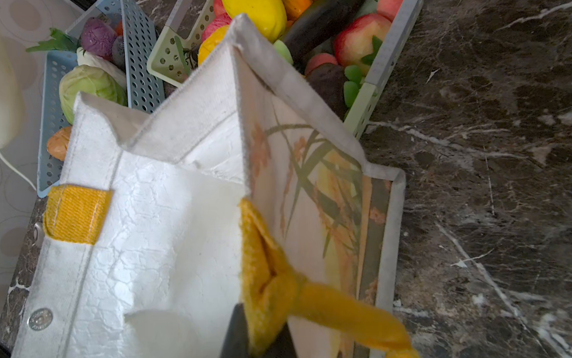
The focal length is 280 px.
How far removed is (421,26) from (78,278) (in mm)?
398

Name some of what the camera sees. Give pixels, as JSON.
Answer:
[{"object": "yellow handle", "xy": [335, 312]}]

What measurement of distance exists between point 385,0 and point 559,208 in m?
0.23

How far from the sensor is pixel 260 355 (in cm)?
7.2

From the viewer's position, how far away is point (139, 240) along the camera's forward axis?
21.0 cm

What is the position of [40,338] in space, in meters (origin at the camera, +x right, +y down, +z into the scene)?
(-0.180, 0.109, 0.196)

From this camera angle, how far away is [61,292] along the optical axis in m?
0.20

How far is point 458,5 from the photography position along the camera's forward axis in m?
0.30

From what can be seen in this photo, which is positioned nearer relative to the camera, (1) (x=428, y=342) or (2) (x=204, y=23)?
(1) (x=428, y=342)

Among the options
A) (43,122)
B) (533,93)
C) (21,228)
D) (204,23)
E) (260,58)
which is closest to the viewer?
(260,58)

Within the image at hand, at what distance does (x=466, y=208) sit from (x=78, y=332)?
1.101 ft

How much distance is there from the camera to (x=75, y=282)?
20.3 centimetres

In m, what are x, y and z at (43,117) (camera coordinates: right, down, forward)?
(-0.415, -0.098, 0.433)

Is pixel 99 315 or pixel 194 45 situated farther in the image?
pixel 194 45

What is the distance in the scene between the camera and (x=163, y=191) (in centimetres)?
19.7

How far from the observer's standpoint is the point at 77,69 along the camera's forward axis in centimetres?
38.1

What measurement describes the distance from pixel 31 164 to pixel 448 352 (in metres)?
0.79

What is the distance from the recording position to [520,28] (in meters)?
0.28
